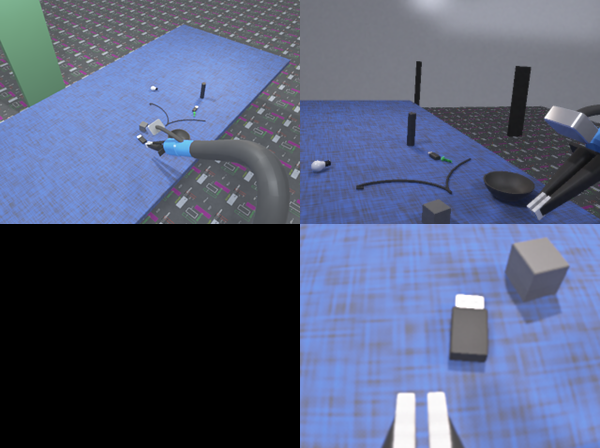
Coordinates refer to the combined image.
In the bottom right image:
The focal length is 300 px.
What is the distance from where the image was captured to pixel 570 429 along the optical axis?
15.6 centimetres

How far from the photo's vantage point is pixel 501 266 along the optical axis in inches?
8.58

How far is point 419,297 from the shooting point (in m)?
0.198

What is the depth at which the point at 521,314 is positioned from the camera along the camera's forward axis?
196mm

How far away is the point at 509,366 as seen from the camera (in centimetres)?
17.5

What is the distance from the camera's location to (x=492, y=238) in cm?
23.4

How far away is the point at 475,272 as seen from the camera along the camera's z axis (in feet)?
0.700

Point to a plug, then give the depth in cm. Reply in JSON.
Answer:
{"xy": [469, 330], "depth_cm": 17.4}

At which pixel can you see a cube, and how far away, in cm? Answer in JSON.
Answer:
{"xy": [535, 269], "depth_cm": 17.8}
